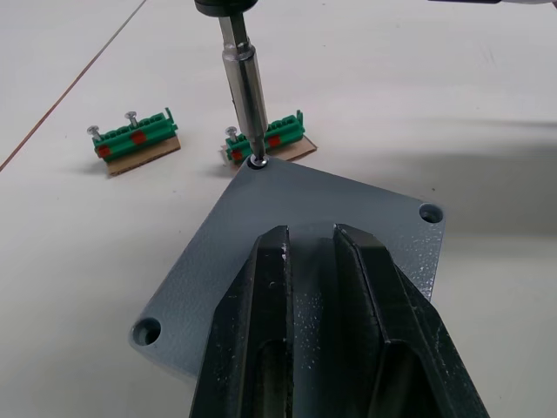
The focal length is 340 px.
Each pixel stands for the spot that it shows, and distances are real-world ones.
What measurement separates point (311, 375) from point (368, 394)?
0.056ft

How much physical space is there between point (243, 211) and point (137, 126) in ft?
0.408

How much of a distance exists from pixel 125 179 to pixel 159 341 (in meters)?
0.139

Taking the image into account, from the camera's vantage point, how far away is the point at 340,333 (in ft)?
0.276

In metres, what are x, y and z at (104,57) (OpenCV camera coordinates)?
(-0.152, -0.131, 0.294)

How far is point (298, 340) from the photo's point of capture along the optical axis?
0.084 m

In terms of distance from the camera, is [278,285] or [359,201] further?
[359,201]

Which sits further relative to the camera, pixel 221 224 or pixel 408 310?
pixel 221 224

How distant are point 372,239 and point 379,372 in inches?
1.48

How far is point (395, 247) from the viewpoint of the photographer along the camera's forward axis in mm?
103

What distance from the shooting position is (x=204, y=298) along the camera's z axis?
0.096 metres

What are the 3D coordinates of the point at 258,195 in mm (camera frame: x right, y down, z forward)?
(-7, -5, 116)

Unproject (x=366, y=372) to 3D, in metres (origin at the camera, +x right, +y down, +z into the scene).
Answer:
(0.016, 0.031, 0.065)

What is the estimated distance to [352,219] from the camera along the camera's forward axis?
0.360 feet

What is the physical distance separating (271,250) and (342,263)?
0.81 inches

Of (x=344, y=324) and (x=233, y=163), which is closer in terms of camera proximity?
(x=344, y=324)

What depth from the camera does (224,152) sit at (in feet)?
0.701

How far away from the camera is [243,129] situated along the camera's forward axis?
110mm

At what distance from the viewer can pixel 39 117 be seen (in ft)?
0.803

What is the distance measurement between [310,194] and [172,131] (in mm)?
131

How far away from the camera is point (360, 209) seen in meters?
0.112

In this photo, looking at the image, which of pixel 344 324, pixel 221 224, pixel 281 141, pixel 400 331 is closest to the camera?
pixel 400 331

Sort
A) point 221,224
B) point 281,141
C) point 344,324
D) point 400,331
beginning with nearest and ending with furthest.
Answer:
point 400,331 → point 344,324 → point 221,224 → point 281,141
